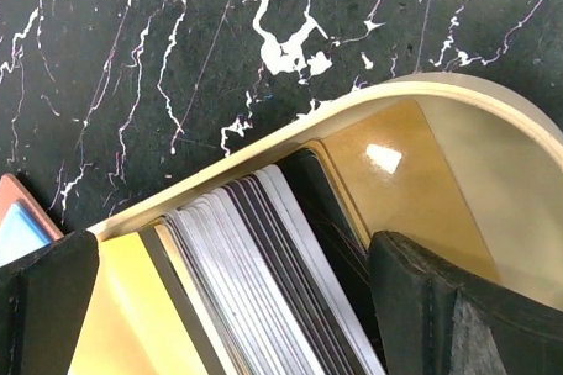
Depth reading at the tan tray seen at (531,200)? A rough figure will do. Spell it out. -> Twelve centimetres.
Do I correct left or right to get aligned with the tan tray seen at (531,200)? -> Right.
